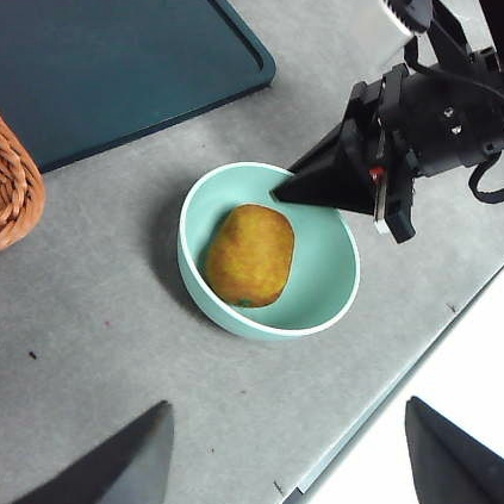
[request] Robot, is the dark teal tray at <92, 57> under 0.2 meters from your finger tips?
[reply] No
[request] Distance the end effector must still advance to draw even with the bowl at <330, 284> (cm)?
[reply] 23.7 centimeters
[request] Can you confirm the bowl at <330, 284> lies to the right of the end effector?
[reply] Yes
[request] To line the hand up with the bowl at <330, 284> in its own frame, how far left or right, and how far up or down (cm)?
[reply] Right 2.5 centimeters, down 5.7 centimeters
